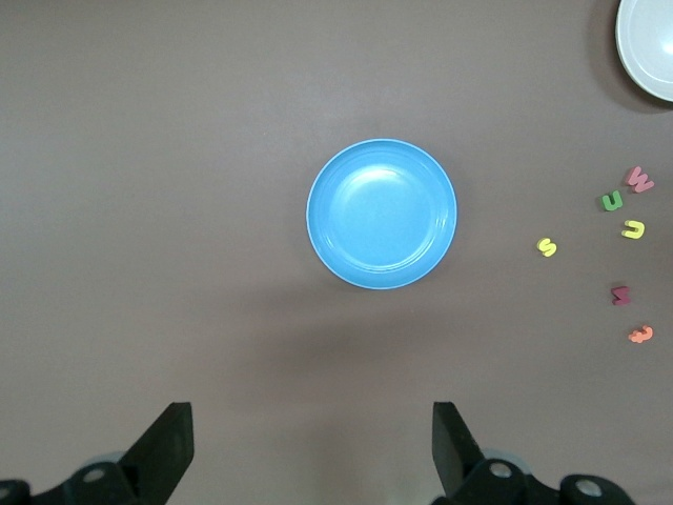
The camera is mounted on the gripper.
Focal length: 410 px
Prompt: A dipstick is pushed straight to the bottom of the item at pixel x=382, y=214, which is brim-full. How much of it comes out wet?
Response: Around 2.1 cm

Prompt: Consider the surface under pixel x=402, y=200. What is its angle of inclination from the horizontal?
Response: Around 2°

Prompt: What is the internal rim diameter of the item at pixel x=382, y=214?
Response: Around 18.7 cm

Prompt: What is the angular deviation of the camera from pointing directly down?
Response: Around 9°

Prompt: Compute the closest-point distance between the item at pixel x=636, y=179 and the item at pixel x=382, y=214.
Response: Around 23.3 cm

